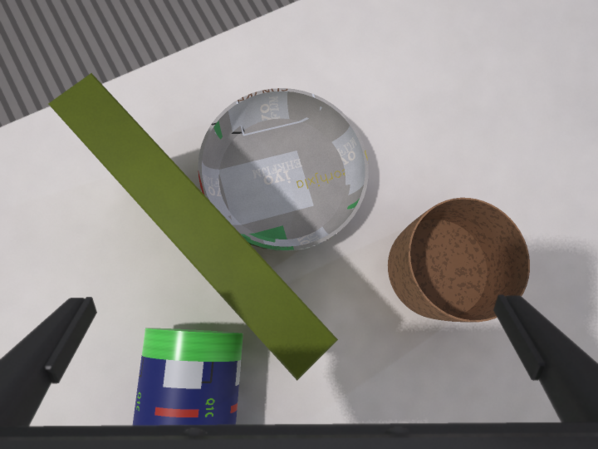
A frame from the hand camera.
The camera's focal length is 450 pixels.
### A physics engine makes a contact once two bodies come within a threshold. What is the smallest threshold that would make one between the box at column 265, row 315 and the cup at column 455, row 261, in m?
0.064 m

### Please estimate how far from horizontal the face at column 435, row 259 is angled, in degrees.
0°

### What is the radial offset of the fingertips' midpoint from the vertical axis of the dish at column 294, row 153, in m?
0.096 m

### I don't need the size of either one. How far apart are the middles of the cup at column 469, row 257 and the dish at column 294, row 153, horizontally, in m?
0.126 m

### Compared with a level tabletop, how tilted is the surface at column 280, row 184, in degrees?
0°

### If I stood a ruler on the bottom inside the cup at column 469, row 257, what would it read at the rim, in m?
0.047 m

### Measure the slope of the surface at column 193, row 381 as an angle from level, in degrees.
12°

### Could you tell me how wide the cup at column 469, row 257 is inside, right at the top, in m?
0.072 m

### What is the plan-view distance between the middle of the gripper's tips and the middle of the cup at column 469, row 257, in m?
0.118 m

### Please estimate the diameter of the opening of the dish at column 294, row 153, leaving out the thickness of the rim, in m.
0.108 m

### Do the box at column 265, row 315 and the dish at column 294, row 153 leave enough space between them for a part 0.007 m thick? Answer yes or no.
No

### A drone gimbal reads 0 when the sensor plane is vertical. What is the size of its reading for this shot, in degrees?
77°

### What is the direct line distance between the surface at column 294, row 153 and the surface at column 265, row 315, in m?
0.165 m

